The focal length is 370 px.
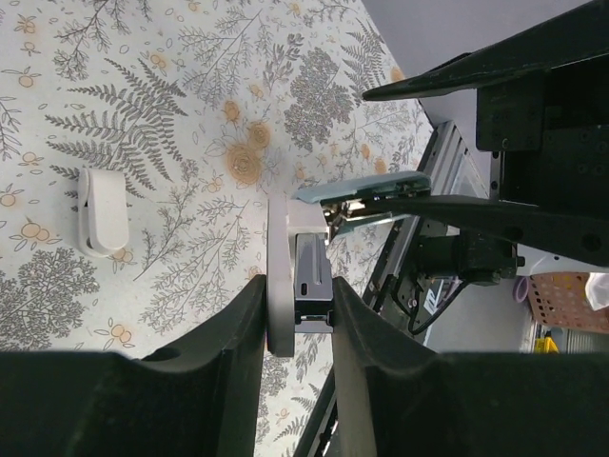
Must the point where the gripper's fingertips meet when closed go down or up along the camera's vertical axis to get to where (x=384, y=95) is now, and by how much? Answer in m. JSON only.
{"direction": "up", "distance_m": 0.094}

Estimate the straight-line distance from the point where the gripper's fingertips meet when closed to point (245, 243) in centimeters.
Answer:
23.7

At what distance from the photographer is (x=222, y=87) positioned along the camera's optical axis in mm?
378

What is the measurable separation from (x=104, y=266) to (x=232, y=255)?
0.12 meters

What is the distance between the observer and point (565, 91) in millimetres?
186

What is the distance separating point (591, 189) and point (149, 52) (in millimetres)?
347

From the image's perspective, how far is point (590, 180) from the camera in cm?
17.1

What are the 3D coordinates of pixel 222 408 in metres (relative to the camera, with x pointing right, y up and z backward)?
(-0.014, -0.029, -0.061)

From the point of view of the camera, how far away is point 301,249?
152mm

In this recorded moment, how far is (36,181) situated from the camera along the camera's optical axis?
262 millimetres

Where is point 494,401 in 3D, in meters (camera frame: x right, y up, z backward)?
(0.016, -0.014, -0.032)

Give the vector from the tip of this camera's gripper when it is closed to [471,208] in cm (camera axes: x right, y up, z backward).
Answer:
(9.0, 3.1, -4.4)

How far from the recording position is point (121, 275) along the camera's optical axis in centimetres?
29.4

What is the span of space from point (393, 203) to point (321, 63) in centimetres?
34.5

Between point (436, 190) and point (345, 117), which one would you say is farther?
point (436, 190)

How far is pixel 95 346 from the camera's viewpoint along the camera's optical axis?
277 millimetres

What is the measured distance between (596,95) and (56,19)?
14.30 inches

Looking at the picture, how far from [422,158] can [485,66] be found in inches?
19.23

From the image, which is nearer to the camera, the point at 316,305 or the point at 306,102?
the point at 316,305

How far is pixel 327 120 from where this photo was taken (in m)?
0.48

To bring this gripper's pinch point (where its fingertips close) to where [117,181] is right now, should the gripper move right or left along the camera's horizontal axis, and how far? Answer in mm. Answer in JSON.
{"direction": "left", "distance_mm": 136}

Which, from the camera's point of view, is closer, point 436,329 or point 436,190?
point 436,329

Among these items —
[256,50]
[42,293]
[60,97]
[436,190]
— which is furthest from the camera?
[436,190]

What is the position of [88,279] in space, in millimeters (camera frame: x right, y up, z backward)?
(-165, -35, -278)

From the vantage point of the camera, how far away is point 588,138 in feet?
0.55

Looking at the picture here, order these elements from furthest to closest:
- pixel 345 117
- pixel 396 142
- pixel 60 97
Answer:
pixel 396 142 → pixel 345 117 → pixel 60 97

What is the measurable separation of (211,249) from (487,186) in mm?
687
